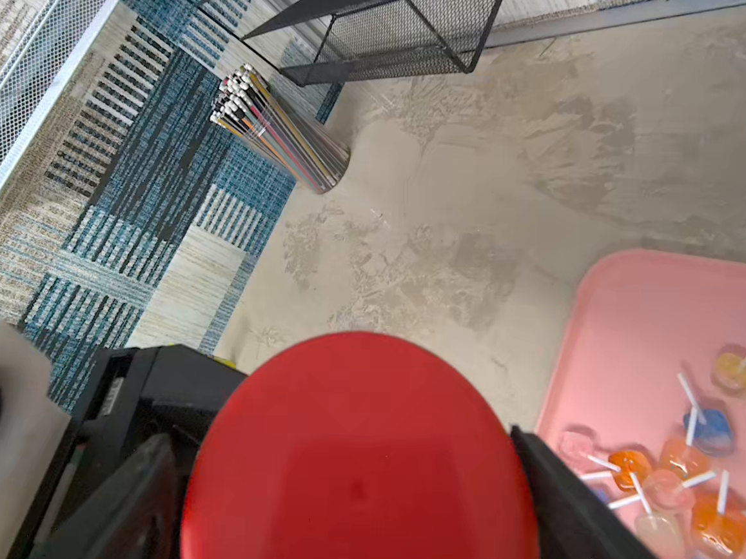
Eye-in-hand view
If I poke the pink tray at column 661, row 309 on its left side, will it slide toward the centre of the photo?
no
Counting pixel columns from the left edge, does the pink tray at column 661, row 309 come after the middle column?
yes
